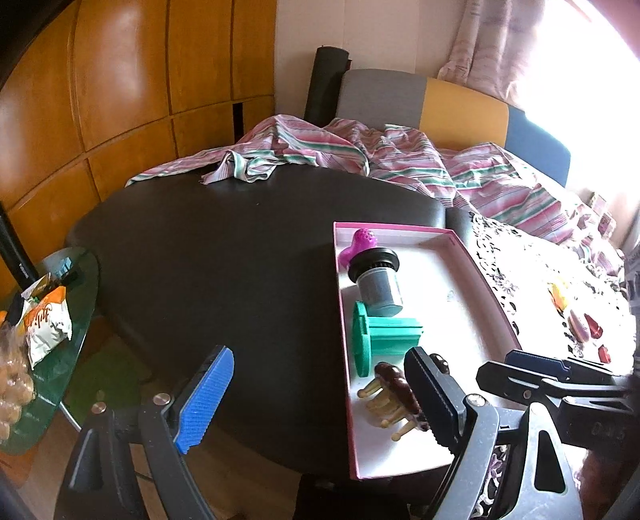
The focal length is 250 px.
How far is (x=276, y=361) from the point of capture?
8.63 inches

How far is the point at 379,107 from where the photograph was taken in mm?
835

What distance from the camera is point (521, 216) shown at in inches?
20.60

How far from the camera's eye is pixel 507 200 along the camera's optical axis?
21.65 inches

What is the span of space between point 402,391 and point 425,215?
0.39 meters

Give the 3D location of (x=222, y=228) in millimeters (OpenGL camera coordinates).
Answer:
(-156, 84, -374)

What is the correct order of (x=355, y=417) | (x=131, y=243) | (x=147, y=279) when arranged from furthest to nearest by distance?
(x=131, y=243) → (x=147, y=279) → (x=355, y=417)

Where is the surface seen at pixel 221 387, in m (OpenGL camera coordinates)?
(-0.041, -0.046, -0.092)

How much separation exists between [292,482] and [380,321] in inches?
6.14

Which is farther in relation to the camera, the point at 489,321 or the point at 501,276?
the point at 501,276

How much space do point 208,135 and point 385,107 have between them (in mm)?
788

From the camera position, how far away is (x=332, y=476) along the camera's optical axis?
0.482 feet

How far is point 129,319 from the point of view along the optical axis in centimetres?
24.0

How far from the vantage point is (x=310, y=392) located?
199mm

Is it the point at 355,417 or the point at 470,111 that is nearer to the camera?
the point at 355,417

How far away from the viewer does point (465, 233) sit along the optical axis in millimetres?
394

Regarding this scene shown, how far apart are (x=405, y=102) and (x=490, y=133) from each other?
0.38 meters

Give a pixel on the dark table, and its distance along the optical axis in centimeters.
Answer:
[224, 256], 32.4 centimeters
